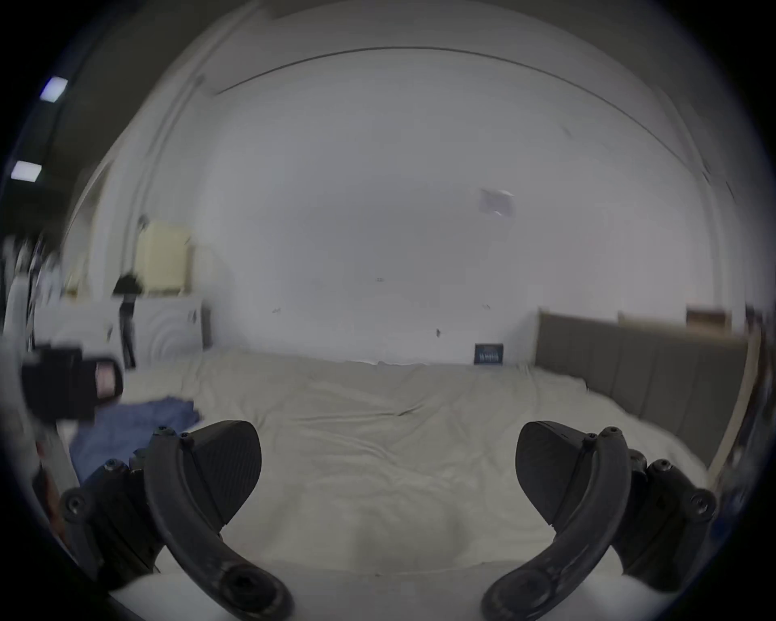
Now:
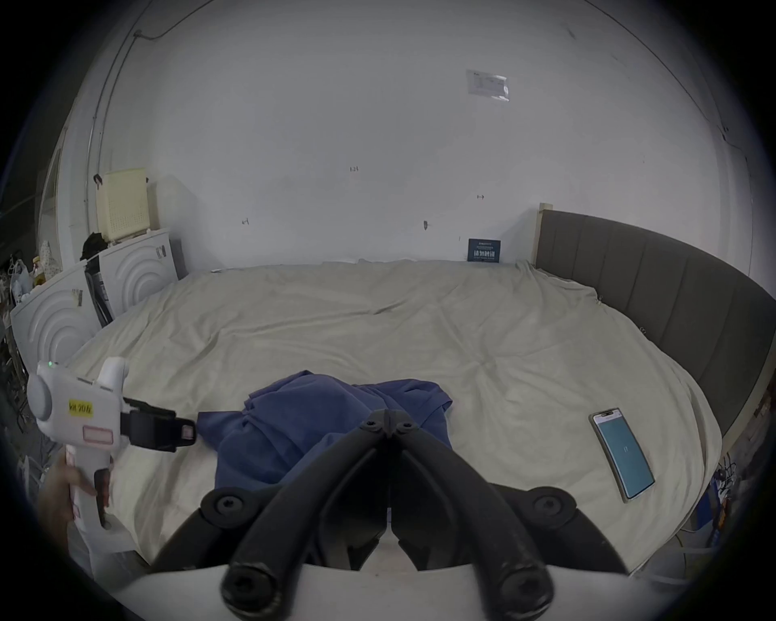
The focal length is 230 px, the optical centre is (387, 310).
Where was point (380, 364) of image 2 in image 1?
[406, 455]
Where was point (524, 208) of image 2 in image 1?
[524, 312]
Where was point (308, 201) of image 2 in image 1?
[336, 304]
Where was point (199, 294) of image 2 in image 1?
[232, 373]
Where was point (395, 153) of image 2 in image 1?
[414, 268]
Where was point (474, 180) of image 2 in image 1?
[480, 291]
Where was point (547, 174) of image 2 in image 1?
[543, 277]
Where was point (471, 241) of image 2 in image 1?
[477, 346]
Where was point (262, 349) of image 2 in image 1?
[307, 437]
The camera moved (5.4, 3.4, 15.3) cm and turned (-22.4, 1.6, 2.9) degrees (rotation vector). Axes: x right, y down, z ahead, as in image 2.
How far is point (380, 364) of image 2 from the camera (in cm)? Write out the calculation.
Same point in image 1: (406, 455)
Lens distortion: too large to triangulate
Estimated depth: about 39.7 cm
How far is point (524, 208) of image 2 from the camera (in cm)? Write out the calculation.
Same point in image 1: (524, 312)
Lens distortion: too large to triangulate
Estimated depth: about 97.4 cm
